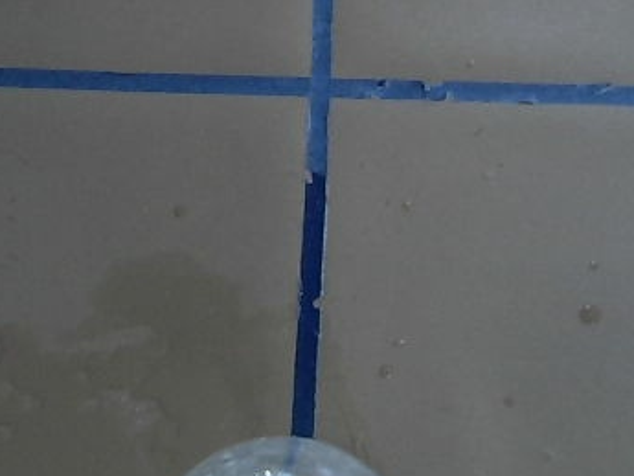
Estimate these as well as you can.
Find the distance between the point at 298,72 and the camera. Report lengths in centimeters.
41 centimeters
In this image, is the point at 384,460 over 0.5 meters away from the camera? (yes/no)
no
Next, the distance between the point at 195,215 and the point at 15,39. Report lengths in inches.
5 inches
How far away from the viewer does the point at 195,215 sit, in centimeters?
40 centimeters
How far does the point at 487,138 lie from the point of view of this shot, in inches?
16 inches
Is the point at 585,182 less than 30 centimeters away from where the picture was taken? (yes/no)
no
